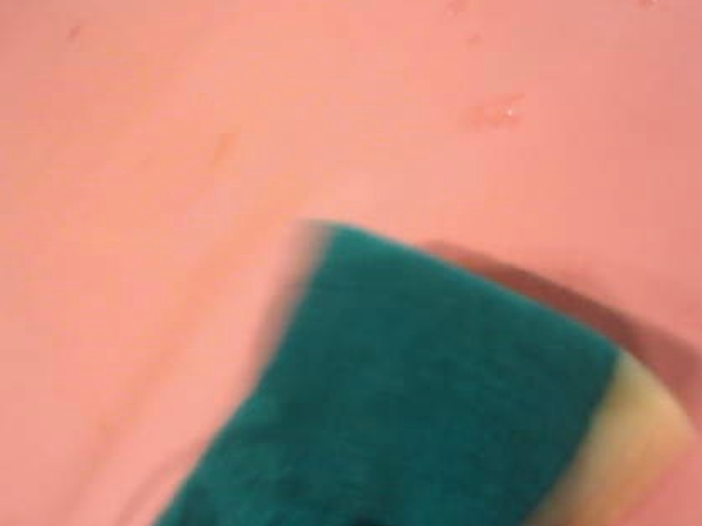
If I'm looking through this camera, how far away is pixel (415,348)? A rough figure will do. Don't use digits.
Fourteen centimetres

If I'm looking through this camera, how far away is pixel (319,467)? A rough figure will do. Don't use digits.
Fourteen centimetres

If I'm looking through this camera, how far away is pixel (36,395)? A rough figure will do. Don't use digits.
Twenty-five centimetres

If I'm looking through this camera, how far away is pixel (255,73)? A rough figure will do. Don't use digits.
Twenty-six centimetres

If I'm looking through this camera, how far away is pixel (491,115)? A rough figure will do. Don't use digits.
Nineteen centimetres

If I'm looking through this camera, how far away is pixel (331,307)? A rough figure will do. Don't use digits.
Sixteen centimetres

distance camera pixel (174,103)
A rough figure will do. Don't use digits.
Twenty-eight centimetres

